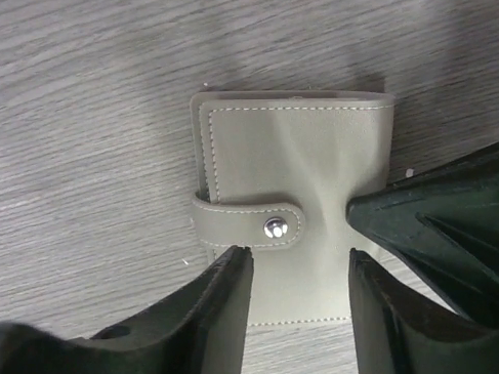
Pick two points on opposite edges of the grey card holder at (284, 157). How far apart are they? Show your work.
Real span ≈ 10.6 cm
Opposite edges: (291, 92), (296, 323)
Apparent span = √((296 − 291)² + (323 − 92)²) = 231 px
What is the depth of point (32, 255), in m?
0.188
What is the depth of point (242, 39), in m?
0.153
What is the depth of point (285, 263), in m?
0.178
